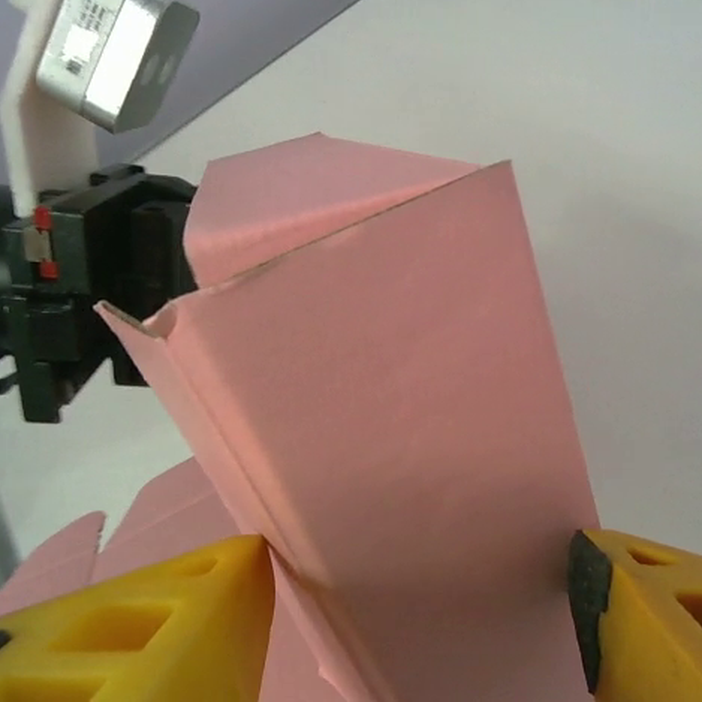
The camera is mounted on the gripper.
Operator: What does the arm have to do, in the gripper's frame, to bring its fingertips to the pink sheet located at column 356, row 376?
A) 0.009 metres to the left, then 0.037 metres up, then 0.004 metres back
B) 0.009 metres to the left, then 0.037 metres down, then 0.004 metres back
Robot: A) 0.009 metres to the left, then 0.037 metres up, then 0.004 metres back
